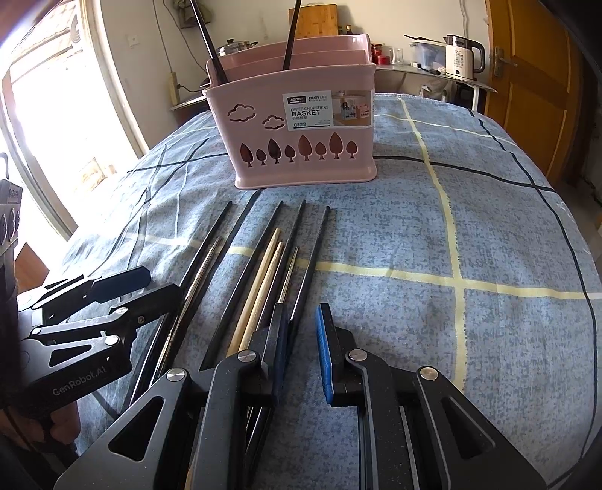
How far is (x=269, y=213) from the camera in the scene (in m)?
0.188

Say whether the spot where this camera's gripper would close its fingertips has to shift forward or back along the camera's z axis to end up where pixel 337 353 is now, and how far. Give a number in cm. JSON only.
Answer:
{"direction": "back", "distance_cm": 5.0}

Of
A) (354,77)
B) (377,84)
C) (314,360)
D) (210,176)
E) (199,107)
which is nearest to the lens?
(314,360)

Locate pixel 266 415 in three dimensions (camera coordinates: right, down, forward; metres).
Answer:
(-0.017, 0.082, 0.095)

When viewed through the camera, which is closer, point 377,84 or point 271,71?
point 271,71

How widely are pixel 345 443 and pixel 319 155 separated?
211mm

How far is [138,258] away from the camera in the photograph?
7.24 inches

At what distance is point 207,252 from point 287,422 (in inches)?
5.33

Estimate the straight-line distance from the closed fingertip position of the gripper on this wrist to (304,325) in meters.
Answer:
0.006

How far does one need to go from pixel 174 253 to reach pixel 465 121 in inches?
19.42

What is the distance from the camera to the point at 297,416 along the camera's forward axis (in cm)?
9.4

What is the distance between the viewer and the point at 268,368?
74 millimetres

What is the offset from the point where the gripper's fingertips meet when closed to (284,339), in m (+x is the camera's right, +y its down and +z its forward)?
(-0.008, 0.002, -0.032)

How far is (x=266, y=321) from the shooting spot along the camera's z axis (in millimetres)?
130

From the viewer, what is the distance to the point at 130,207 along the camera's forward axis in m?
0.253

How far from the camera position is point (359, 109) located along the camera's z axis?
15.4cm

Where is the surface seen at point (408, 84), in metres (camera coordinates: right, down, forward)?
(0.684, -1.053, 1.043)

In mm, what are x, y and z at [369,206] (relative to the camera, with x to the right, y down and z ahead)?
(55, -37, 176)

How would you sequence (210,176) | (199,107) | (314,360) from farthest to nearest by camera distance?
(199,107), (210,176), (314,360)

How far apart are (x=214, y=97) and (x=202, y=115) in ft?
1.586

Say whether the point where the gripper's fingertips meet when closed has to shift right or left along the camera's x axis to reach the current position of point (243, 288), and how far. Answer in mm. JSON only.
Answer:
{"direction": "left", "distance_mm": 37}

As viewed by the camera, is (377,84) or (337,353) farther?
(377,84)

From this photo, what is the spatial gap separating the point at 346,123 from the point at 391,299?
0.457ft

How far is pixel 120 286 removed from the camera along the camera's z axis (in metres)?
0.140

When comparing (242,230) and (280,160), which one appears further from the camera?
(280,160)

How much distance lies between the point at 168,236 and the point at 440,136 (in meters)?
0.358

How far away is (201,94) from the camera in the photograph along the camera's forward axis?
3.524 ft
